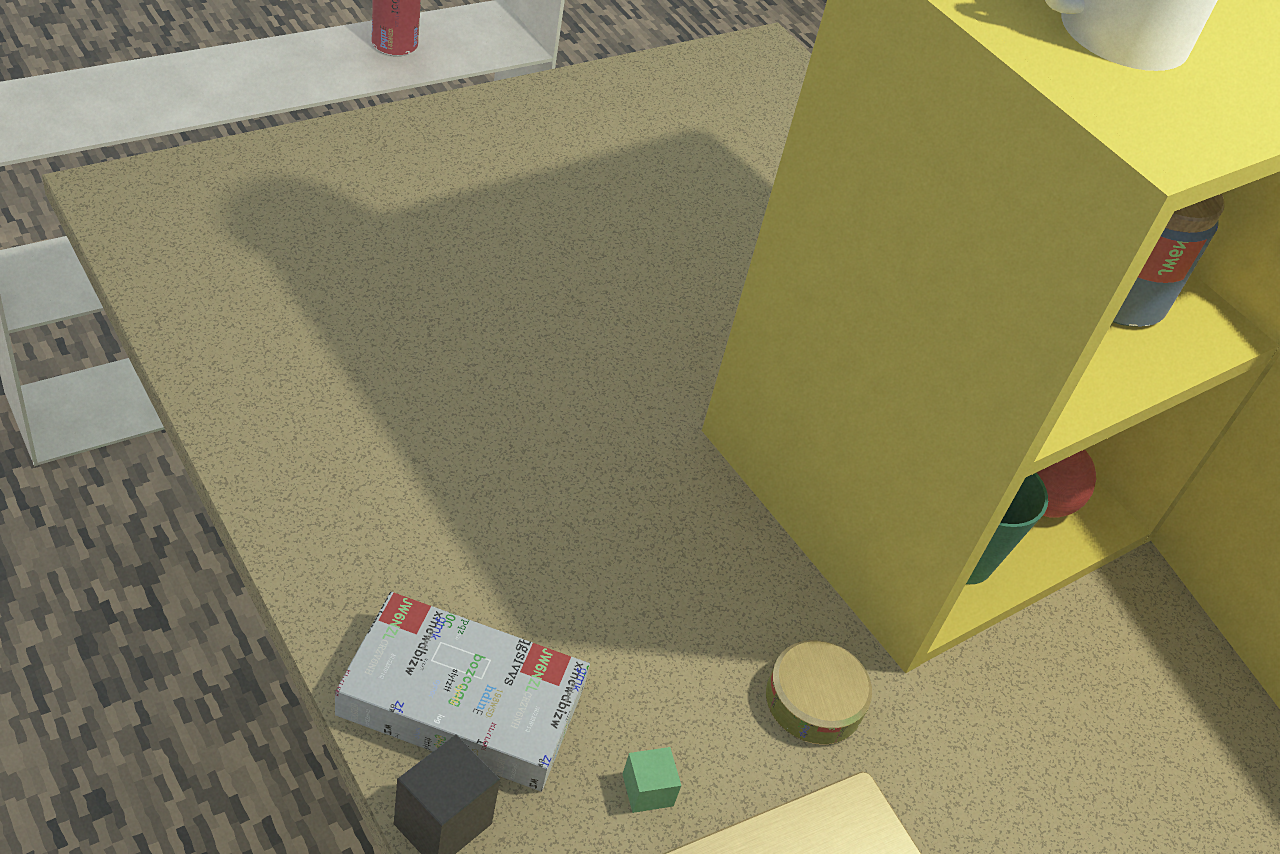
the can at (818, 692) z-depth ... 118.2 cm.
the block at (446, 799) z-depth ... 102.3 cm.
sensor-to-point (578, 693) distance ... 114.8 cm.
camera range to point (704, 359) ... 147.7 cm.
